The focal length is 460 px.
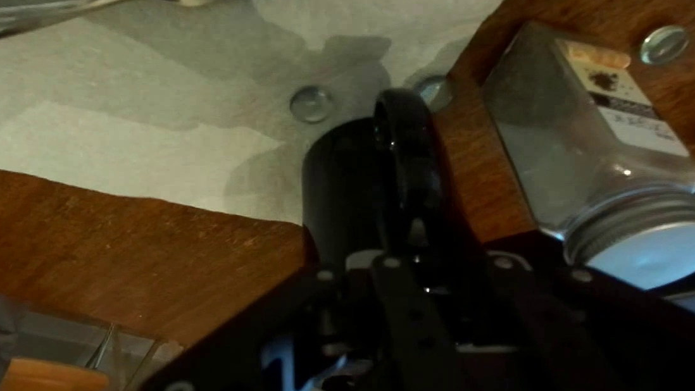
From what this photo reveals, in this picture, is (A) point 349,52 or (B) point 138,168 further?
(B) point 138,168

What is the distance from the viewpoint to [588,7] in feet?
0.630

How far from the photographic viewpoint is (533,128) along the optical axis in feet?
0.586

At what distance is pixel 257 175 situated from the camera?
25.5 cm

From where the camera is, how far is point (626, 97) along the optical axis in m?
0.166

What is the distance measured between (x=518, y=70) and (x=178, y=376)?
169mm

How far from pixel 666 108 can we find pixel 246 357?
246 millimetres

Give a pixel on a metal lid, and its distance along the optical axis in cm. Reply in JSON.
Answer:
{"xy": [654, 246], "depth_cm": 14.0}

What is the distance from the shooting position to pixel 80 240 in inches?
11.50

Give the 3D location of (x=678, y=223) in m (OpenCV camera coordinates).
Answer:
(0.092, 0.008, 0.132)

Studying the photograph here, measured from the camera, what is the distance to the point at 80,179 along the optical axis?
0.249 metres

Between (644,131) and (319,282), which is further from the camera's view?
(644,131)

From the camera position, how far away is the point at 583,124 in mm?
157

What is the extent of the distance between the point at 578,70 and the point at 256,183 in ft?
0.549

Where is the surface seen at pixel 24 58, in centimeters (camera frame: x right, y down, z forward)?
(-13.5, -5.7, 19.1)

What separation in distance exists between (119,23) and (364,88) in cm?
10.5

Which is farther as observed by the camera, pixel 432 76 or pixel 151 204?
pixel 151 204

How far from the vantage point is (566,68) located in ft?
0.559
